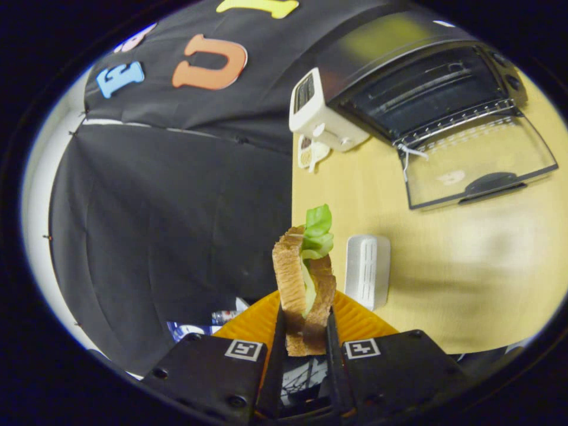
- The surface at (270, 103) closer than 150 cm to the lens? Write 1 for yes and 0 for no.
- 1
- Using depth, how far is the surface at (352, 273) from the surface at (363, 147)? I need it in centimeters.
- I get 33.4 cm.
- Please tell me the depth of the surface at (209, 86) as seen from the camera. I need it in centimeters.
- 52.8 cm.
